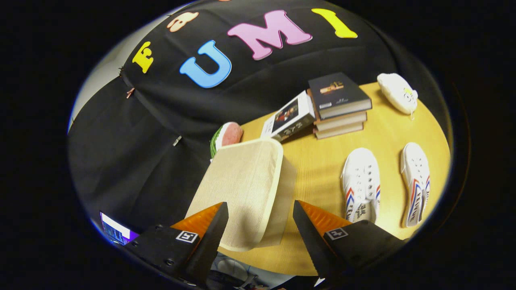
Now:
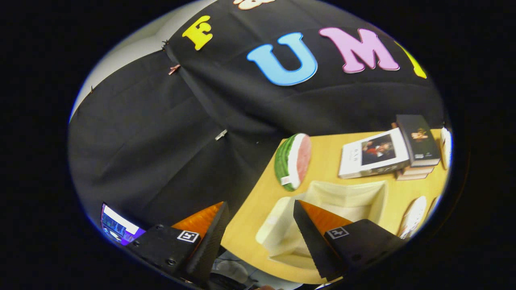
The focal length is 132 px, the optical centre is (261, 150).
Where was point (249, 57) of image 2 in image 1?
[181, 71]
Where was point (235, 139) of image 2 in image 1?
[189, 142]
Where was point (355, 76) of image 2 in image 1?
[266, 60]
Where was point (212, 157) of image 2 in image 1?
[173, 161]
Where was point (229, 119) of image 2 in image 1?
[180, 126]
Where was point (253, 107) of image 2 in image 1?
[194, 111]
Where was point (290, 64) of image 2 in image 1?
[211, 68]
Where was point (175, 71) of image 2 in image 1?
[131, 94]
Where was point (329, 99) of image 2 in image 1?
[249, 88]
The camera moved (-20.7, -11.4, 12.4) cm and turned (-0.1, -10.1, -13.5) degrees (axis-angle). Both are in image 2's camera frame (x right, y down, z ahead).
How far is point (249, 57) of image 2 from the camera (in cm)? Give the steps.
Match in image 1: (181, 71)
Lens distortion: too large to triangulate
Depth by eye: about 57.7 cm
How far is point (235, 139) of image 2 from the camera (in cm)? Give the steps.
Match in image 1: (189, 142)
Lens distortion: too large to triangulate
Depth by eye: about 106.6 cm
